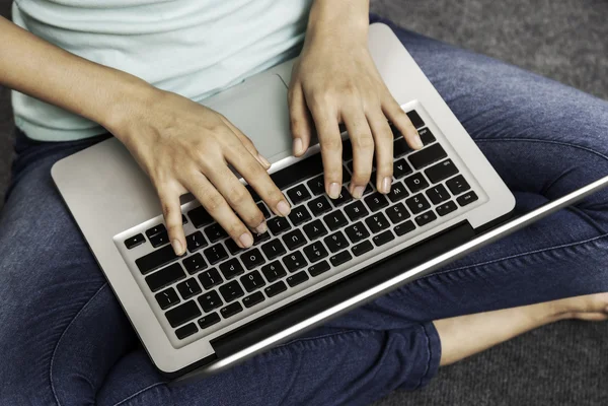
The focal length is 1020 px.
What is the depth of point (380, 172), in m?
0.817
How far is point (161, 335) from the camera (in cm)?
79.3
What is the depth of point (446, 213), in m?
0.825
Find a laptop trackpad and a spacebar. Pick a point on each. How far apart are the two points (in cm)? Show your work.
Laptop trackpad: pixel (258, 114), depth ~ 86.5 cm
Spacebar: pixel (298, 172), depth ~ 83.8 cm
Offset in the image plane ~ 6.0 cm
Depth offset = 86.5 - 83.8 = 2.7 cm
Total distance = sqrt(offset in the image plane**2 + depth offset**2) = sqrt(6.0**2 + 2.7**2) = 6.6 cm
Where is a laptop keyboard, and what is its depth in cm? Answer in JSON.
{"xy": [297, 235], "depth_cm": 81.9}
